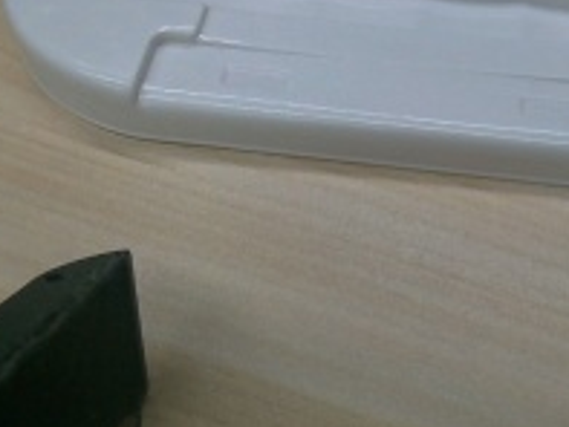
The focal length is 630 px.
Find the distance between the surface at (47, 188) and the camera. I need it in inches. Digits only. 4.9
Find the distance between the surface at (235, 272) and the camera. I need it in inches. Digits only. 4.3
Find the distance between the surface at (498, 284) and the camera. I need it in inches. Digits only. 4.0
